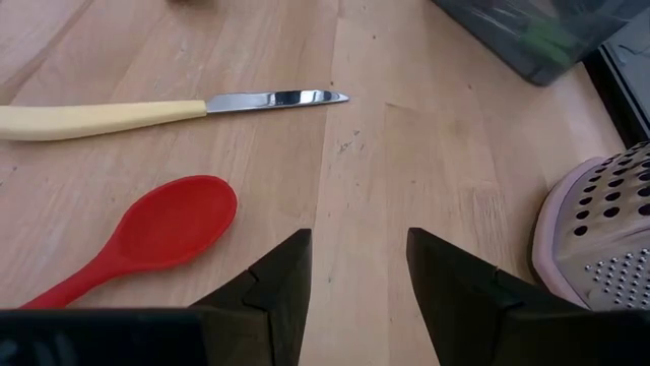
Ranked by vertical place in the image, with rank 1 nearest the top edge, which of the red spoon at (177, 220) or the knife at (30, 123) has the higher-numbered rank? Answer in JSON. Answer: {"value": "the red spoon"}
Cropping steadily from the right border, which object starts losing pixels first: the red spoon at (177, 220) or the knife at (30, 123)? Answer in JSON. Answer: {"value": "the red spoon"}
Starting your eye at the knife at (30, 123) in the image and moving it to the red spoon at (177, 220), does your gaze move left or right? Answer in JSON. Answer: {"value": "right"}
